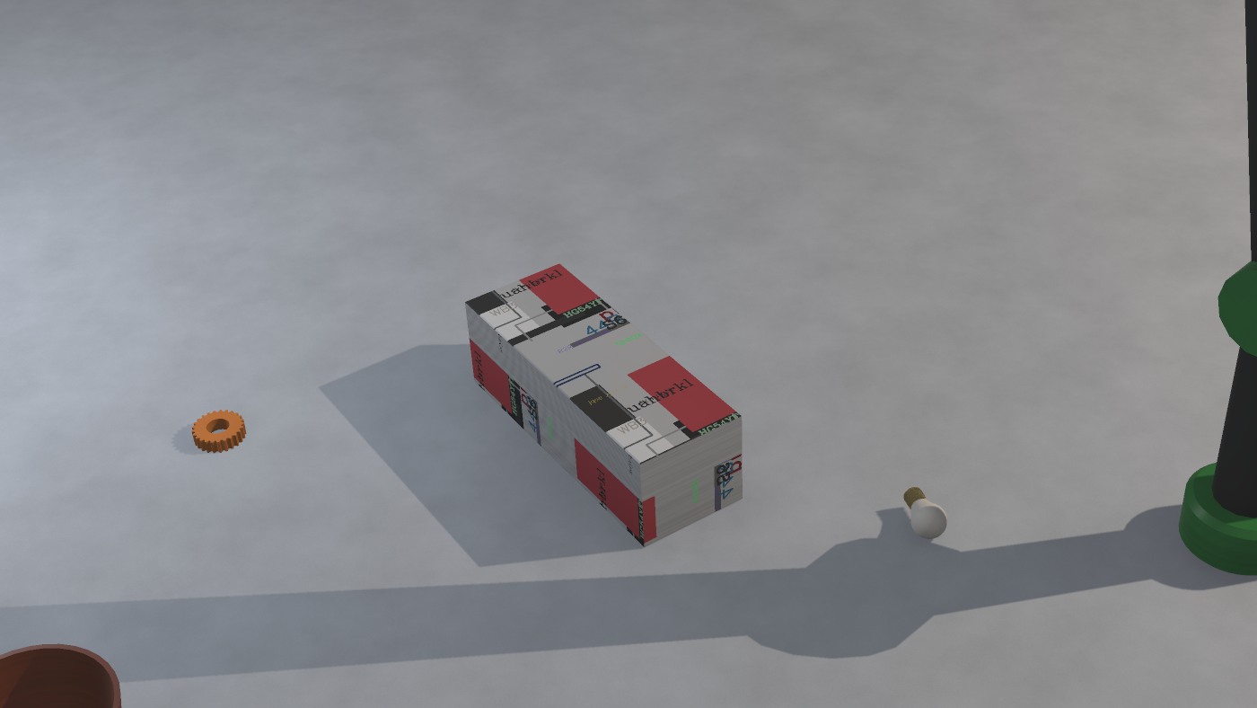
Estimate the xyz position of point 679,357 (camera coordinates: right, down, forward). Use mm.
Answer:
(35, 2, 1233)

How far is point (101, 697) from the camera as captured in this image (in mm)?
927

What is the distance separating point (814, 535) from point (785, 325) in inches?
8.43

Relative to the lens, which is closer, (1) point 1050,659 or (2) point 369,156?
(1) point 1050,659

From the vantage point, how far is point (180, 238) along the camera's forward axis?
4.527 ft

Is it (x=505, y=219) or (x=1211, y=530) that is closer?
(x=1211, y=530)

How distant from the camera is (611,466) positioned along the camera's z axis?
3.540 feet

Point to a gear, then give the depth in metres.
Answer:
(220, 438), 1.170 metres

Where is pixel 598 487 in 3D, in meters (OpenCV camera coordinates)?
(-0.018, 0.082, 1.108)

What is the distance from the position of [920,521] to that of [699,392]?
0.152 m

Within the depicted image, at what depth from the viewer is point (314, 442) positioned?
1177 millimetres

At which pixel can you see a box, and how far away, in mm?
(606, 403), 1088 mm

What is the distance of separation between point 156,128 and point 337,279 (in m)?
0.298

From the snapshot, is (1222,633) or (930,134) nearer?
(1222,633)

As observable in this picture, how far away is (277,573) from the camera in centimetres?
108.0

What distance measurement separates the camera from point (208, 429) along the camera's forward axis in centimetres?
118.5

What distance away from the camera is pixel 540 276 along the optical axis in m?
1.200

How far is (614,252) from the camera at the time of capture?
1.338 metres

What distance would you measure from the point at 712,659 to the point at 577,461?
17.1cm
